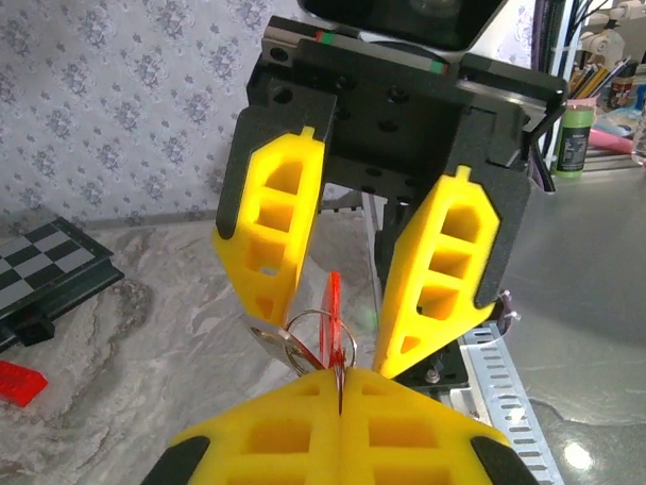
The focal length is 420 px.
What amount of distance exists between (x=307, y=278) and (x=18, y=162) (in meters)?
0.56

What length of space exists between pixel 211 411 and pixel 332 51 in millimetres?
377

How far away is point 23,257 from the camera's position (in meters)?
0.59

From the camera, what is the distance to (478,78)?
0.13 metres

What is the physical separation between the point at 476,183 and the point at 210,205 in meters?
0.70

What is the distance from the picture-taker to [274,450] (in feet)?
0.24

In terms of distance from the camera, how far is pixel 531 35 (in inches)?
23.21

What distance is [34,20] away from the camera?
0.59m

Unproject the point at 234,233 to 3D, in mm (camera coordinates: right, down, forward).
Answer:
(-25, -3, 119)

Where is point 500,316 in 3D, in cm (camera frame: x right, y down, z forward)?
(19.9, 8.3, 46.1)

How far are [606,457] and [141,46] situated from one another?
2.409 feet

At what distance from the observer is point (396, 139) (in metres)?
0.14

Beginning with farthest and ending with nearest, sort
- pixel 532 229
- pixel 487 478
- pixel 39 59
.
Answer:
pixel 39 59 → pixel 532 229 → pixel 487 478

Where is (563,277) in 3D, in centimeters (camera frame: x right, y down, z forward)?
(29.3, 4.2, 49.8)

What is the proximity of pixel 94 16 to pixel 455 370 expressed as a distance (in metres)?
0.66

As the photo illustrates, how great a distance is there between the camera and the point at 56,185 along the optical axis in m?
0.75

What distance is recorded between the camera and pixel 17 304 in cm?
50.7

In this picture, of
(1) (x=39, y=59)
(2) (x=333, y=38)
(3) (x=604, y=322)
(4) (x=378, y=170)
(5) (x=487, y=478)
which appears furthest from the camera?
(1) (x=39, y=59)

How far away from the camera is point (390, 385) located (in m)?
0.08

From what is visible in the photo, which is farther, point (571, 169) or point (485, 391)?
point (571, 169)

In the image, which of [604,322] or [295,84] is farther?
[604,322]

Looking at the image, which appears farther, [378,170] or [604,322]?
[604,322]

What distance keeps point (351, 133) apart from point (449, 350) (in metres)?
0.34
